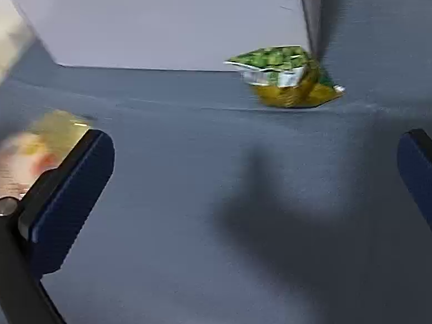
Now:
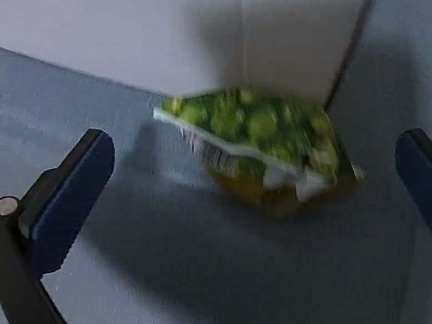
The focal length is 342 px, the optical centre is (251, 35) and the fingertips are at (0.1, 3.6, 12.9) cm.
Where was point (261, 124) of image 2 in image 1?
[274, 58]
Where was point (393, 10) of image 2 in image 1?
[362, 9]
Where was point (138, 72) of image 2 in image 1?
[209, 61]
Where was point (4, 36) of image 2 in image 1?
[128, 58]
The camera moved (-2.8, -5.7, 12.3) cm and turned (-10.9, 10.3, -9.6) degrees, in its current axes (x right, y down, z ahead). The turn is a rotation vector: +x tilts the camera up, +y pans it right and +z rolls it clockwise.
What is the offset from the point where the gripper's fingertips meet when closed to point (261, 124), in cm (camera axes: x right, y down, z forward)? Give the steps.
In image 1: (274, 58)
Lens distortion: small
With the camera's turn undone = (274, 58) rotated by (10.9, -10.3, 9.6) degrees = (214, -9)
Shift in y = -9 − 124 = -133 px
Pixels from centre = -9 − 35 = -44 px
Depth = (focal length × move down − pixels from centre × move ahead) / shift = (342 × (-5.7) − (-44) × 12.3) / (-133) = (-1949.4 − (-541.2)) / (-133) = -1408.2 / (-133) = 10.6 cm
Right of the camera = (x − centre x) × depth / focal length = (261 − 251) × 10.6 / 342 = 0.3 cm
Down from the camera = (y − centre y) × depth / focal length = (124 − 35) × 10.6 / 342 = 2.8 cm
Offset = (right, down, depth) − fingertips = (0.3, 2.8, 10.6) − (0.1, 3.6, 12.9) = (0.2, -0.8, -2.3) cm
Between the fingers? maybe
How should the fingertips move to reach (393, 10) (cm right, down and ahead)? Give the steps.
In image 1: (362, 9)
Lens distortion: large, but it mostly cancels out here
With the camera's turn undone = (362, 9) rotated by (10.9, -10.3, 9.6) degrees = (307, -42)
Shift in x = 307 − 393 = -86 px
Pixels from centre = 307 − 251 = 56 px
Depth = (focal length × move right − pixels from centre × move ahead) / shift = (342 × (-2.8) − 56 × 12.3) / (-86) = (-957.6 − 688.8) / (-86) = -1646.4 / (-86) = 19.1 cm
Right of the camera ≈ 8.5 cm
Down from the camera ≈ -1.5 cm
Offset = (right, down, depth) − fingertips = (8.5, -1.5, 19.1) − (0.1, 3.6, 12.9) = (8.4, -5.1, 6.2) cm
Between the fingers? no
